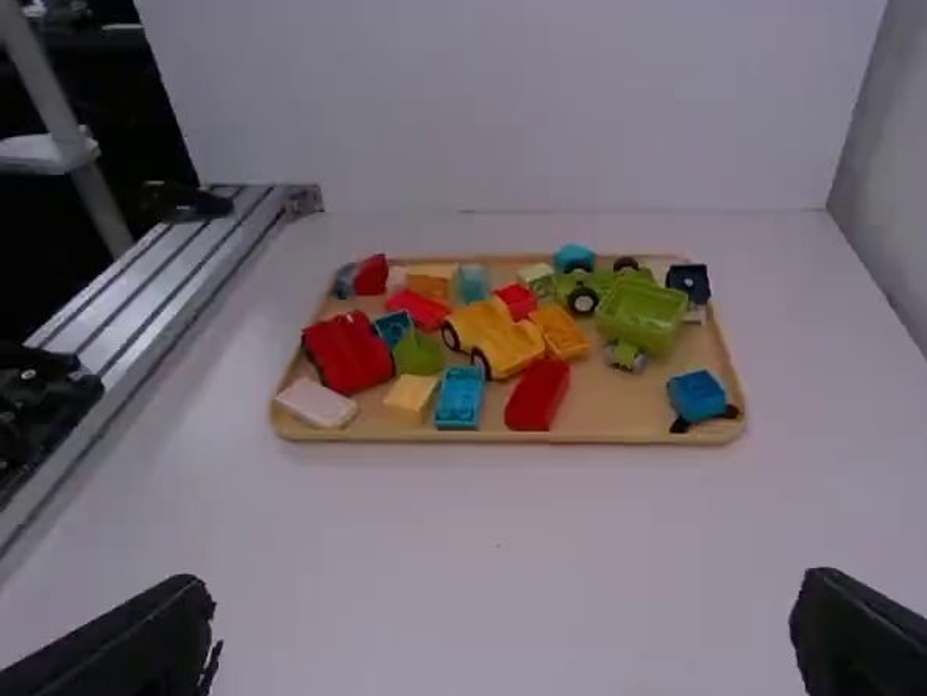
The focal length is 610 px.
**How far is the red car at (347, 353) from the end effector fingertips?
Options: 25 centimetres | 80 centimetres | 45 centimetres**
45 centimetres

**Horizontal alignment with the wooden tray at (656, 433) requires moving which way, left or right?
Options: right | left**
right

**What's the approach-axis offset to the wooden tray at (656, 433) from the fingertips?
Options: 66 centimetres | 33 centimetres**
33 centimetres

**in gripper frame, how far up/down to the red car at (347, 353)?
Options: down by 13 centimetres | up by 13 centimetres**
down by 13 centimetres

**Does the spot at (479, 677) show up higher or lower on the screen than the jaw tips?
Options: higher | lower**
lower

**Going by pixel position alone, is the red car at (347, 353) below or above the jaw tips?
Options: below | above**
above

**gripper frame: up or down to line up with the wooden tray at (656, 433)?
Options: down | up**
down

